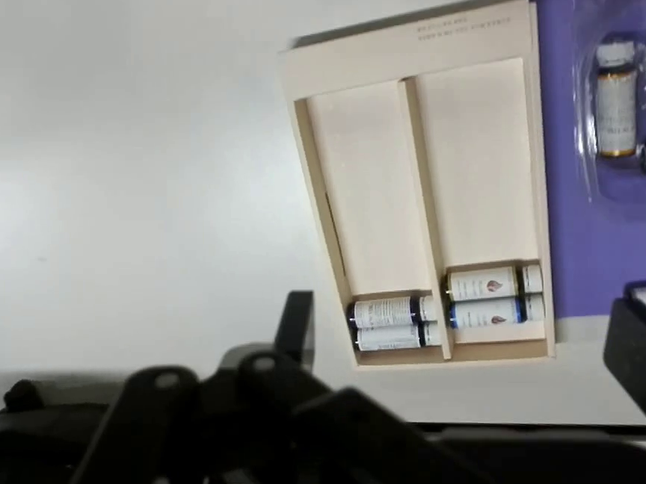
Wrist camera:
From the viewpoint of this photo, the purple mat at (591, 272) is 44 cm away.
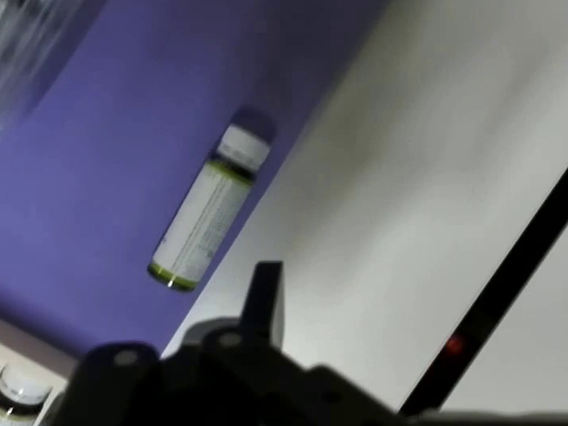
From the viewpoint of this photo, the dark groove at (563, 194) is 29 cm away.
